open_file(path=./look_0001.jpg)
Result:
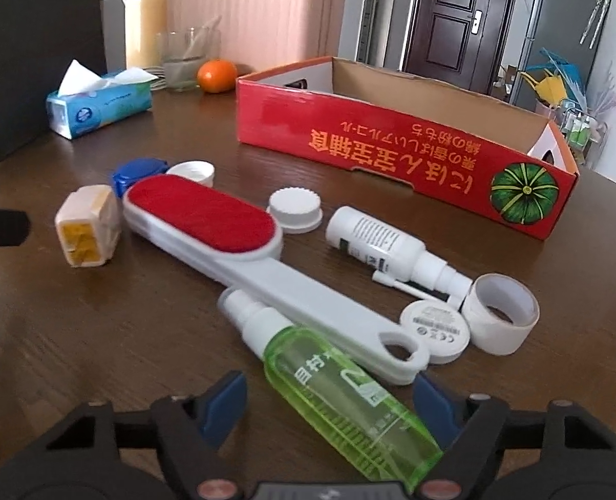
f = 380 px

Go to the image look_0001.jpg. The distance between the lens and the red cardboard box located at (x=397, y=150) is 328 mm.
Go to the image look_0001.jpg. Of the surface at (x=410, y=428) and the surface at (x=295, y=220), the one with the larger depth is the surface at (x=295, y=220).
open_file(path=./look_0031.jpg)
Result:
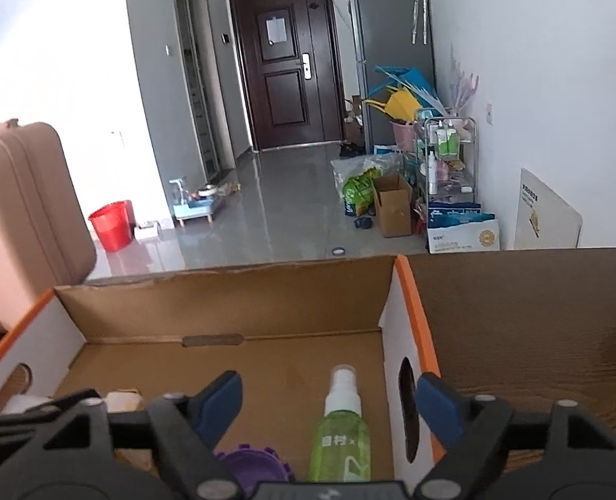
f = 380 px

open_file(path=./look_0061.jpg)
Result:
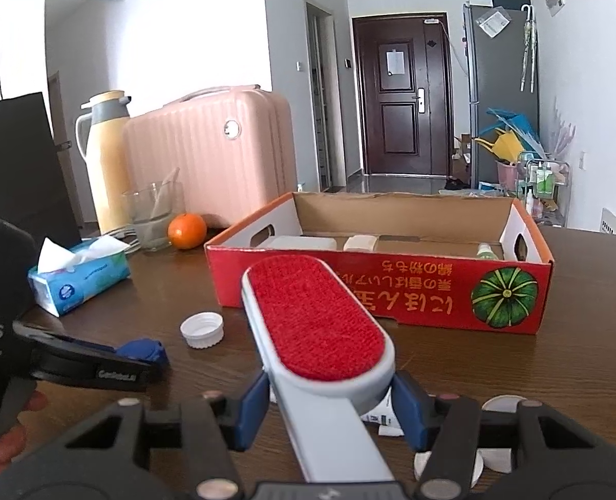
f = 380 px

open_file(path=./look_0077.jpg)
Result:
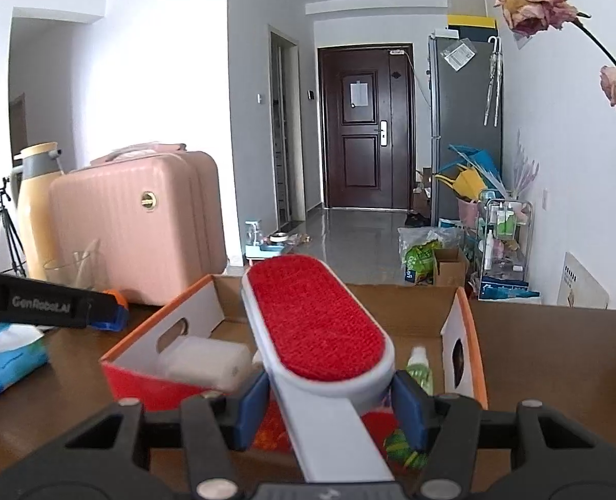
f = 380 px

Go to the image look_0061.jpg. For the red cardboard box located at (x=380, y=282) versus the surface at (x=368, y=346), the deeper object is the red cardboard box located at (x=380, y=282).
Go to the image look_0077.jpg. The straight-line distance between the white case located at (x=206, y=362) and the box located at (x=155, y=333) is 76 mm.
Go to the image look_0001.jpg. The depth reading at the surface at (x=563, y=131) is 1645 mm.
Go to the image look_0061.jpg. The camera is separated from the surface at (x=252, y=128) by 577 mm.
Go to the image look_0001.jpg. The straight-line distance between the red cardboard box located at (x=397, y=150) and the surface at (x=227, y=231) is 180 mm.
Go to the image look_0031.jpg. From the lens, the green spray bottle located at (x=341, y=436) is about 189 mm away.
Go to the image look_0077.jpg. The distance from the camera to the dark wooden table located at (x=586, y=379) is 334 mm.
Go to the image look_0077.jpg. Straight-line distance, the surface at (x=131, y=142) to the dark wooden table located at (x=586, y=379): 3516 mm.
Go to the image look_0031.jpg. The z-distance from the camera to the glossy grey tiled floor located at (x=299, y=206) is 2858 mm.
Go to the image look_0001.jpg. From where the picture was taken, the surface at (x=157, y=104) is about 533 mm away.
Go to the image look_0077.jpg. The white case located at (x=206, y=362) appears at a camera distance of 370 mm.
